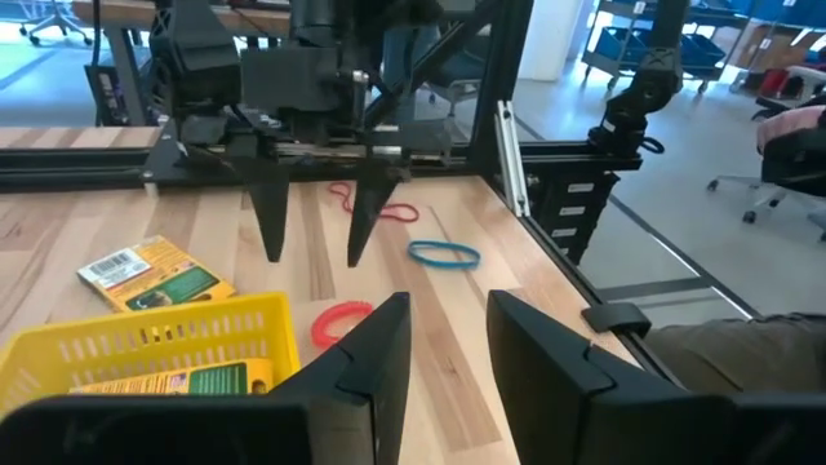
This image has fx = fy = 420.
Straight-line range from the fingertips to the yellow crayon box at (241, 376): 211 millimetres.
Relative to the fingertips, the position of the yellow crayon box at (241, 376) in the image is lower.
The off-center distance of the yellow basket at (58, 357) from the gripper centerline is 226 millimetres left.
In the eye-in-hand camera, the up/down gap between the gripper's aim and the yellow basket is 98 millimetres down.
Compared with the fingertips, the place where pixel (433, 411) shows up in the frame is lower.
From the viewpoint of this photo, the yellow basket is 249 millimetres away.
